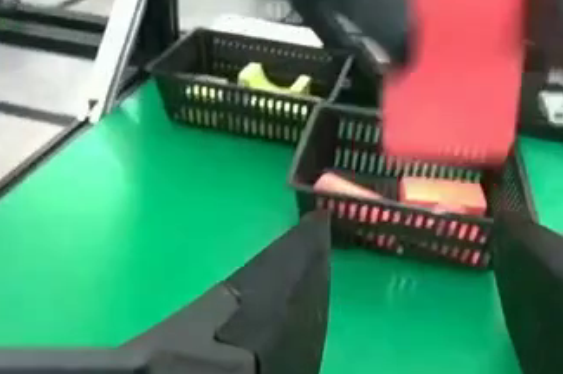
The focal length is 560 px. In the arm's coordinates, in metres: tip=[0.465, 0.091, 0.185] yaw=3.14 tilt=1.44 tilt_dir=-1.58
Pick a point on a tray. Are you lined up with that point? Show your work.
Tray: at (207, 103)
Spot straight below the gripper: below the picture
Error right in the picture ≈ -0.121 m
Error up in the picture ≈ 0.318 m
Picture right, in the arm's axes = (cos(yaw), sin(yaw)) = (cos(3.14), sin(3.14)) = (-1.000, 0.002)
Picture up, in the arm's axes = (-sin(yaw), cos(yaw)) = (-0.002, -1.000)
Move = error right * picture right + error up * picture up = -0.121 * (-1.000, 0.002) + 0.318 * (-0.002, -1.000) = (0.120, -0.318) m
Target = tip + move = (0.465, 0.091) + (0.120, -0.318) = (0.585, -0.227) m
Length of the move = sqrt(0.120^2 + (-0.318)^2) = 0.340 m
Lined up (within 0.02 m)? 0.340 >= 0.02, so no
